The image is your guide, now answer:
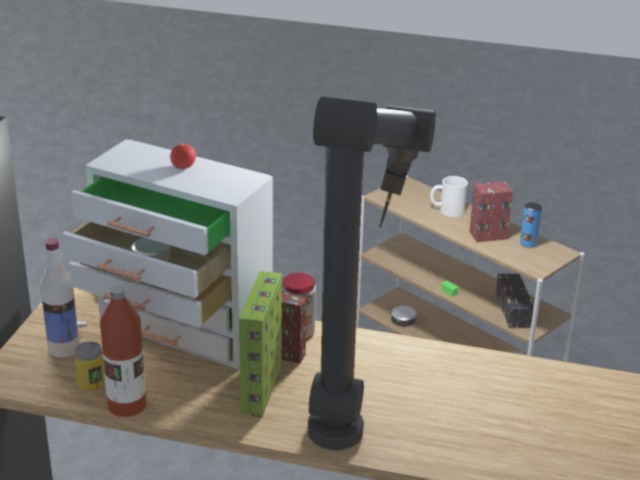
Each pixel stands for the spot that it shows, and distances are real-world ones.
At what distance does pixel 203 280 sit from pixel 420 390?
1.895 feet

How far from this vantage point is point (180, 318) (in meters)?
2.540

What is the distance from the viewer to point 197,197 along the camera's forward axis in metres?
2.529

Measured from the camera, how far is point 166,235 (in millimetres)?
2494

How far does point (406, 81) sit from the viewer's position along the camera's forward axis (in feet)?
20.966

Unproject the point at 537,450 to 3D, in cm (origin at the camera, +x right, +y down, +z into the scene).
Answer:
(47.3, 45.8, 248.4)

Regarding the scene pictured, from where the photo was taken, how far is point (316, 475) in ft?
11.779

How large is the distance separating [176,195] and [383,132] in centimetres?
55.7

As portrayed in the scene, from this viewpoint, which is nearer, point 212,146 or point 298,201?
point 298,201

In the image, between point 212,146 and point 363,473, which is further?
point 212,146

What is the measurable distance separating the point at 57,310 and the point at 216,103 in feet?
11.536

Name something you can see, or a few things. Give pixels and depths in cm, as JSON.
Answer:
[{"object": "jar", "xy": [89, 365], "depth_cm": 258.9}, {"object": "bottle", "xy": [58, 304], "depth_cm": 266.4}]

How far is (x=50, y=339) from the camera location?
2721 millimetres

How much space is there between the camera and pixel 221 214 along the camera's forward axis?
8.568 ft

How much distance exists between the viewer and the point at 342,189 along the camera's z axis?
2.167 meters

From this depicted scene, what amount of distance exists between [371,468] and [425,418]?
0.694ft

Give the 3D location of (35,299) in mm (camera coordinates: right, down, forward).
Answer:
(-1100, 230, 4417)

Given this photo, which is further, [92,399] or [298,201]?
[298,201]
